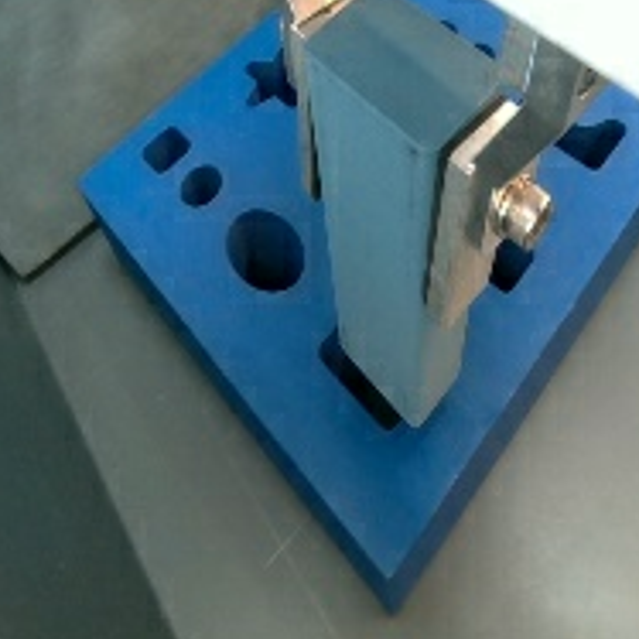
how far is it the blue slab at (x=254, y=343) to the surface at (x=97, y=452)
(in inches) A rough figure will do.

4 inches

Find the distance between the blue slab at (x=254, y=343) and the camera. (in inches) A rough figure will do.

9 inches

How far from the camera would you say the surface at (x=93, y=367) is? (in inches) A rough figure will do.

12 inches

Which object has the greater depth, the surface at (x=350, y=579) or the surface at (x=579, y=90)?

the surface at (x=350, y=579)

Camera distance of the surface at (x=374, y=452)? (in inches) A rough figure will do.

8 inches

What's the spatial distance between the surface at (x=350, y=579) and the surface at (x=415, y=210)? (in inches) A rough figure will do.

6 inches

